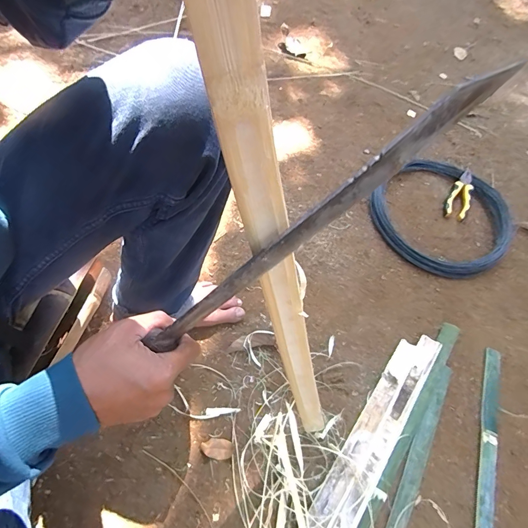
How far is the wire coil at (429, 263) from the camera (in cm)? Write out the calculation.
Endpoints: (370, 217), (512, 217)
Physical span ≈ 32.0 cm
Apparent span = 512 − 370 = 142 px
Focal length ≈ 350 px
Distance from the camera = focal length × physical span / apparent span = 350 × 32.0 / 142 = 78.9 cm
